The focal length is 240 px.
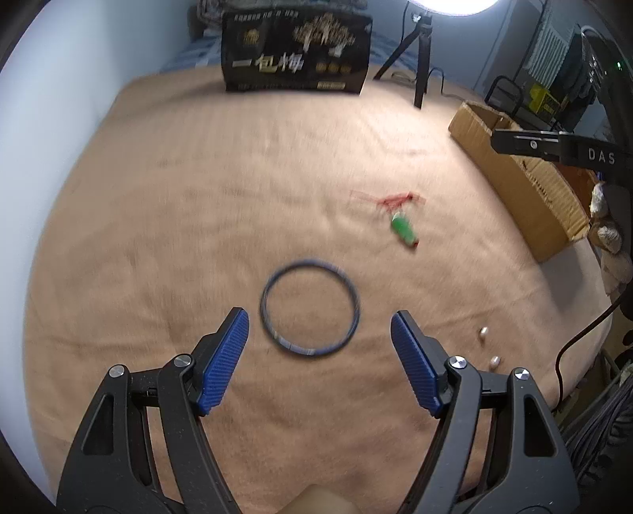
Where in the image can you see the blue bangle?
(309, 308)

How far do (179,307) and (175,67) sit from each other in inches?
28.58

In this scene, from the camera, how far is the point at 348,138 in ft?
0.89

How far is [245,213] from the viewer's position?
0.653 feet

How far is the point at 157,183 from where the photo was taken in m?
0.20

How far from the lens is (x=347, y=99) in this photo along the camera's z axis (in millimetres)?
335

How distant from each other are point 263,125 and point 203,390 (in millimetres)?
288

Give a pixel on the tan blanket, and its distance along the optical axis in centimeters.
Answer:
(198, 221), 19.0 centimeters

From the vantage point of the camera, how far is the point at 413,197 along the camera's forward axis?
232 millimetres

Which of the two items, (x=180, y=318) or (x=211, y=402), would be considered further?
(x=180, y=318)

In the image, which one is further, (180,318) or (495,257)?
(495,257)

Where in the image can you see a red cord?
(397, 199)

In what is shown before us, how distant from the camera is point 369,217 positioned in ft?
0.70

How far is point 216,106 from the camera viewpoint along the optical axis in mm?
290

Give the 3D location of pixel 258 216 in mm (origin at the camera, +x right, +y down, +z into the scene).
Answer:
(-49, -28, 199)

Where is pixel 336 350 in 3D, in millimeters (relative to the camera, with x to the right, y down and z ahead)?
(13, 68, 155)

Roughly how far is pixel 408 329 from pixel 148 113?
43.7 cm

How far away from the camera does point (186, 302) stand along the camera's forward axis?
0.16 metres

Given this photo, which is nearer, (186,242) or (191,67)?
(186,242)

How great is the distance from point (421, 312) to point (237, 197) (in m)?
0.18
